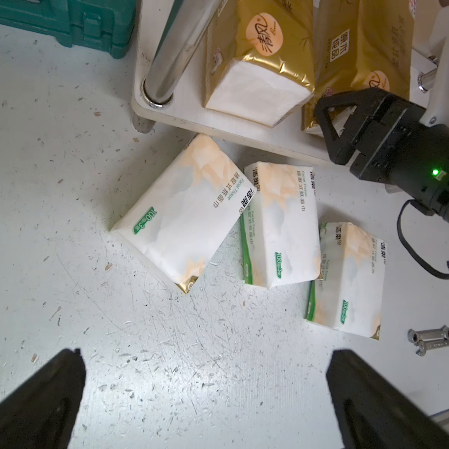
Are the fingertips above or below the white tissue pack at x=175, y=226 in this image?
In the image, the fingertips are below the white tissue pack at x=175, y=226.
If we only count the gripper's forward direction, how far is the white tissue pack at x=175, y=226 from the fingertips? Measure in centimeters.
14.7 centimeters from the fingertips.
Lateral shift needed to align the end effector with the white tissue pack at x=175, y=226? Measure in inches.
That's 1.1 inches left.
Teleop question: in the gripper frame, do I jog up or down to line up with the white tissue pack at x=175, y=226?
Move the gripper down.
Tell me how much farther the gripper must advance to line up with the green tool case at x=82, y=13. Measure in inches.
8.7 inches or so.
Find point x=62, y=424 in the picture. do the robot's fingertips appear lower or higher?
The robot's fingertips are higher in the picture.
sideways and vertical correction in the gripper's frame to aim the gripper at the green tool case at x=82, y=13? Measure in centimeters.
Go 11.1 centimeters left and 13.4 centimeters up.
